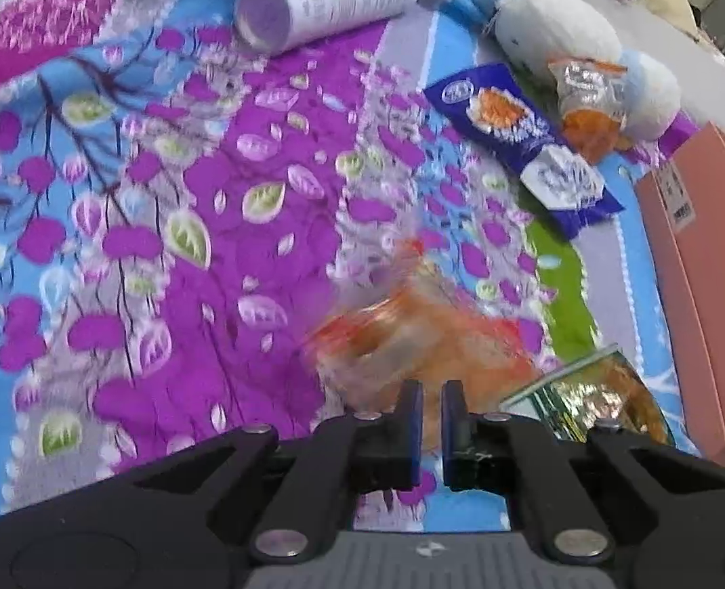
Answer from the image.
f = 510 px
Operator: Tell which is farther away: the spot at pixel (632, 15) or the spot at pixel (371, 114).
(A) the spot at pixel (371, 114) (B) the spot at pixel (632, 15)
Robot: (B)
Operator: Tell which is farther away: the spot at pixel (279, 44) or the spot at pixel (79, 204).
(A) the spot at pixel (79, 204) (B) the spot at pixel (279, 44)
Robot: (B)
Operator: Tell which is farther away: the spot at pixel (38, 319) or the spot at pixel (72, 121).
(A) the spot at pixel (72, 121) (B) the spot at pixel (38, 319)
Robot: (A)
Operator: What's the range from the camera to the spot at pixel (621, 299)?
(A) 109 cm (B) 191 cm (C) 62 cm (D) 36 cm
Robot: (D)
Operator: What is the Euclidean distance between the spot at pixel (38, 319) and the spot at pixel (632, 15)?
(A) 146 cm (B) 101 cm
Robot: (B)
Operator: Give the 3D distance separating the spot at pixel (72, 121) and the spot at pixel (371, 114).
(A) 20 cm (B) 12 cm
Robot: (A)
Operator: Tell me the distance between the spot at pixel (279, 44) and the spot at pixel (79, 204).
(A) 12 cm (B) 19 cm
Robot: (B)
